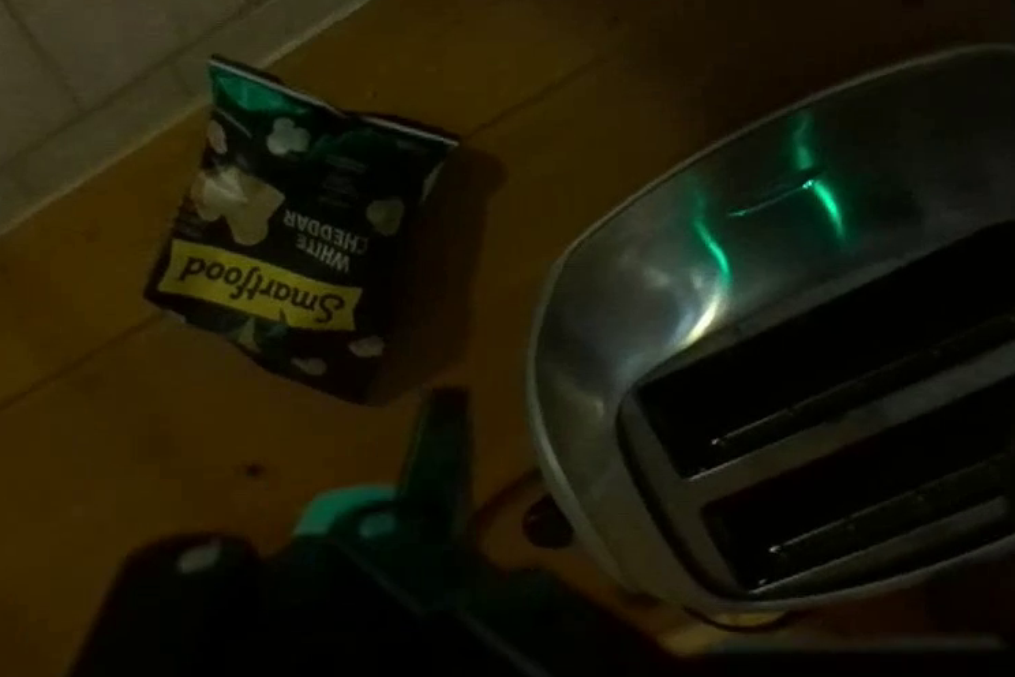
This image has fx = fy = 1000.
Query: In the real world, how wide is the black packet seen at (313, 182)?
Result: 10.9 centimeters
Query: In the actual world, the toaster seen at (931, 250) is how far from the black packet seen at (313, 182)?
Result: 29.1 centimeters
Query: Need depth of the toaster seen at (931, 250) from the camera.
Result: 31.3 centimeters
